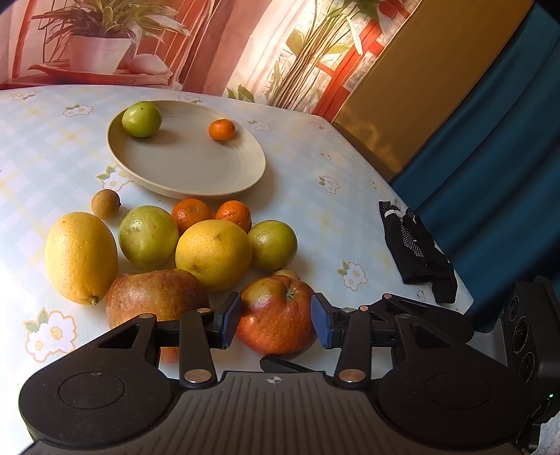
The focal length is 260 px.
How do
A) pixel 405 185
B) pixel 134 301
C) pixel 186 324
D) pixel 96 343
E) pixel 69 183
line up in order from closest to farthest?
pixel 96 343
pixel 186 324
pixel 134 301
pixel 69 183
pixel 405 185

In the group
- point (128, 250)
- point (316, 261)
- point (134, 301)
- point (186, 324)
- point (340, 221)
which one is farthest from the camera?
point (340, 221)

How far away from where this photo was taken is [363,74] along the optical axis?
0.662 m

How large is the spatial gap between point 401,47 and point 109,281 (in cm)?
88.0

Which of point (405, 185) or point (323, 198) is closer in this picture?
point (323, 198)

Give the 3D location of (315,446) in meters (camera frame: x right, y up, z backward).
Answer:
(0.008, -0.040, -0.037)

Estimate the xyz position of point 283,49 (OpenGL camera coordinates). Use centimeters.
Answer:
(2.3, 46.5, -53.0)

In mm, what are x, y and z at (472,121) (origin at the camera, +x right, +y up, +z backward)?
(614, 355, -575)

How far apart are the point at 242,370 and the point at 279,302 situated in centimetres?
6.7

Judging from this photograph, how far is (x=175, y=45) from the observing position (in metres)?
0.413

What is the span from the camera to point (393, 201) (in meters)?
0.475

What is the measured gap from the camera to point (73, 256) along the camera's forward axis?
11.7 cm

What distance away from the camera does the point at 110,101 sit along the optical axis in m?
0.299

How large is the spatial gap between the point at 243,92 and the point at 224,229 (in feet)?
1.862

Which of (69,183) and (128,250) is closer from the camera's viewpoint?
(128,250)

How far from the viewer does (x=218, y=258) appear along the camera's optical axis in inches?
6.58

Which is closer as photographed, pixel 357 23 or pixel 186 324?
pixel 186 324

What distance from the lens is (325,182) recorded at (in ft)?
1.353

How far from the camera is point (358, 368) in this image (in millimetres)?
62

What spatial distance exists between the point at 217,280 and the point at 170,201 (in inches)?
4.62

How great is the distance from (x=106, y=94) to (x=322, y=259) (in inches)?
16.18

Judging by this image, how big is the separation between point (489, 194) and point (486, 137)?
17.5cm

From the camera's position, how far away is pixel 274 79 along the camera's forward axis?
60.1 cm
